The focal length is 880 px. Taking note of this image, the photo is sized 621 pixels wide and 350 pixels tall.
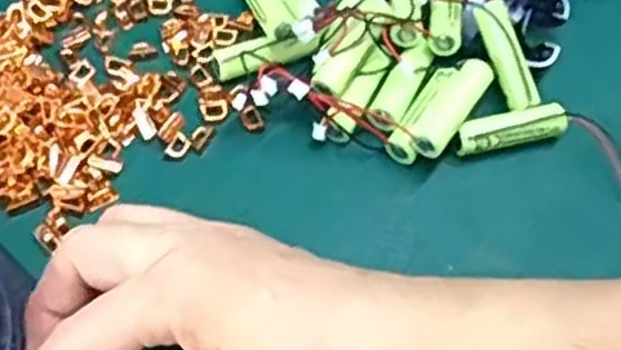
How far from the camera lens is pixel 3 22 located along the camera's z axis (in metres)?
0.393

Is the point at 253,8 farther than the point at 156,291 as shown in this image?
Yes

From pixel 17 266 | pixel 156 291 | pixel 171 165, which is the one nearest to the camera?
pixel 156 291

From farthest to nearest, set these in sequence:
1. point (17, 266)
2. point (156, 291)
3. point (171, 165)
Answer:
point (171, 165) → point (17, 266) → point (156, 291)

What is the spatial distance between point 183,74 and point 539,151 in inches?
6.40

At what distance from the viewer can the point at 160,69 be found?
1.292 ft

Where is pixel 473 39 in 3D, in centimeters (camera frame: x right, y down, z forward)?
(7.5, -6.3, 40.8)

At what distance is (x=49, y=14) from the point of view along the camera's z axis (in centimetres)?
39.9

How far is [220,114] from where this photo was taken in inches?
15.26

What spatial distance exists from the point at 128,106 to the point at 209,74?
0.041 meters

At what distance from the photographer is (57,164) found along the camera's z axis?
0.362 meters

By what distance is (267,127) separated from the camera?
38.9 centimetres

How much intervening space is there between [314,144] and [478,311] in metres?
0.133

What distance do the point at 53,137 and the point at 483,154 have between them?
18.6 centimetres

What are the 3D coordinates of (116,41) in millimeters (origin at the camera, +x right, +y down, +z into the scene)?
(-90, -62, 404)

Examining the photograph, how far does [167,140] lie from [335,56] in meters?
0.081

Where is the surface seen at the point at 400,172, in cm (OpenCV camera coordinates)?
(3.9, -0.1, 38.6)

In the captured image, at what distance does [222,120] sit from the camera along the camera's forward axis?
0.387 metres

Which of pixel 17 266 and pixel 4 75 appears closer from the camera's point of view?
pixel 17 266

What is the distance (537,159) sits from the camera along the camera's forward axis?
15.75 inches

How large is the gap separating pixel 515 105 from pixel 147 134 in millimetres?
163

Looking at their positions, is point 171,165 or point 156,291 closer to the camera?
point 156,291

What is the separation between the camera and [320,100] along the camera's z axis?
1.238 feet
